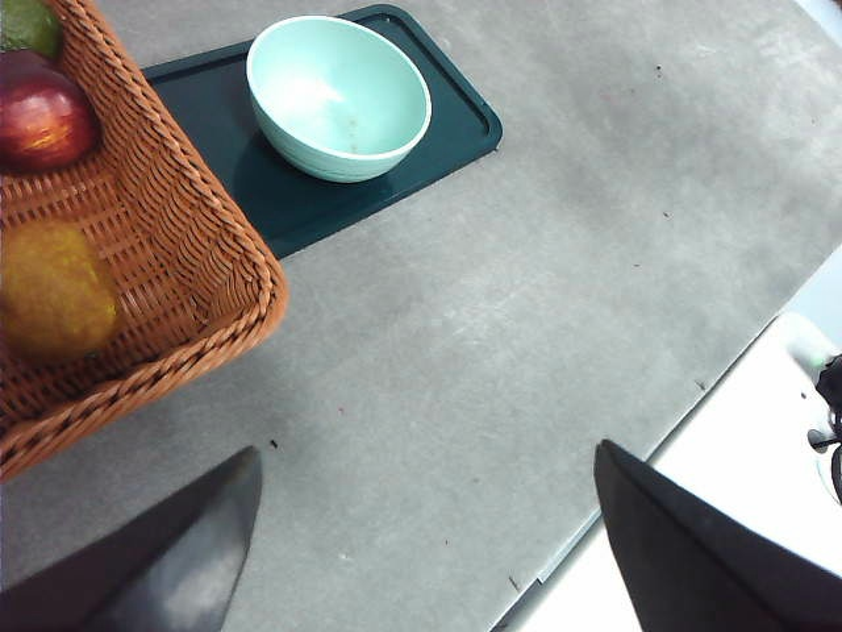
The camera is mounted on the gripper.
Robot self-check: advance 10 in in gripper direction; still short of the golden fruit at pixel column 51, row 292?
no

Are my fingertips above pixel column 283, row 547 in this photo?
yes

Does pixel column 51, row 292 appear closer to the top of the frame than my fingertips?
yes

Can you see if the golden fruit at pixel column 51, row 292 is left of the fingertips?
yes

